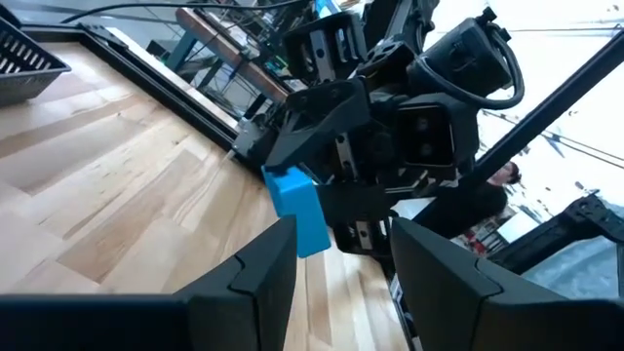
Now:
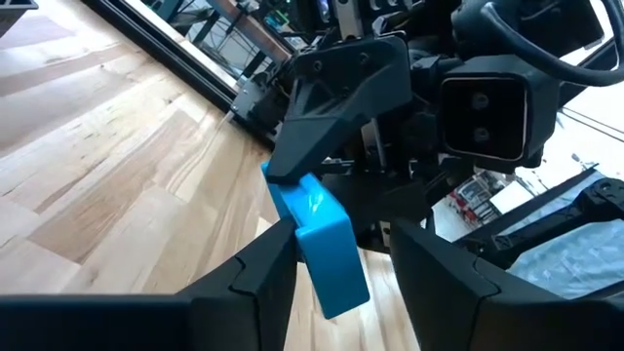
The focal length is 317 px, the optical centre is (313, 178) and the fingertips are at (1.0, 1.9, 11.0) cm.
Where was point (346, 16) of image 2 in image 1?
[323, 66]
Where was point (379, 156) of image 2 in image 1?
[352, 168]
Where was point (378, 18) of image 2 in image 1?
[354, 71]
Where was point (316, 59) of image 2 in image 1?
[302, 96]
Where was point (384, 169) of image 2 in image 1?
[356, 178]
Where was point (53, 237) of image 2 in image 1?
[77, 260]
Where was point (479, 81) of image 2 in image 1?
[419, 109]
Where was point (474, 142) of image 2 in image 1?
[421, 156]
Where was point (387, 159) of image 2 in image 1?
[358, 171]
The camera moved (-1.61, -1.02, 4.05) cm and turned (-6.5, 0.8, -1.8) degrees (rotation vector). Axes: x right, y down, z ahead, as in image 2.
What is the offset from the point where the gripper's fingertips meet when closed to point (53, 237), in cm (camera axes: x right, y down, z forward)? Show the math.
In image 1: (77, 260)
Lens distortion: small
With the camera's turn undone = (77, 260) rotated by (6.5, -0.8, 1.8) degrees = (73, 216)
Shift in y = 216 − 237 = -21 px
Pixels from centre = 216 − 178 = 38 px
Depth = (focal length × move down − pixels from centre × move ahead) / shift = (317 × (-1.02) − 38 × 4.05) / (-21) = (-323.34 − 153.9) / (-21) = -477.24 / (-21) = 22.7 cm
Right of the camera ≈ -19.0 cm
Down from the camera ≈ 4.3 cm
Offset = (right, down, depth) − fingertips = (-19.0, 4.3, 22.7) − (1.0, 1.9, 11.0) = (-20.0, 2.4, 11.7) cm
If I closed now, would that point be between the fingertips? no
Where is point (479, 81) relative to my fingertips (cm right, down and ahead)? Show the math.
In image 1: (419, 109)
Lens distortion: small
With the camera's turn undone = (419, 109) rotated by (6.5, -0.8, 1.8) degrees = (420, 74)
Shift in x = 420 − 479 = -59 px
Pixels from centre = 420 − 313 = 107 px
Depth = (focal length × move right − pixels from centre × move ahead) / shift = (317 × (-1.61) − 107 × 4.05) / (-59) = (-510.37 − 433.35) / (-59) = -943.72 / (-59) = 16.0 cm
Right of the camera = (x − centre x) × depth / focal length = (479 − 313) × 16.0 / 317 = 8.4 cm
Down from the camera = (y − centre y) × depth / focal length = (81 − 178) × 16.0 / 317 = -4.9 cm
Offset = (right, down, depth) − fingertips = (8.4, -4.9, 16.0) − (1.0, 1.9, 11.0) = (7.4, -6.8, 5.0) cm
If I closed now, would that point be between the fingertips? no
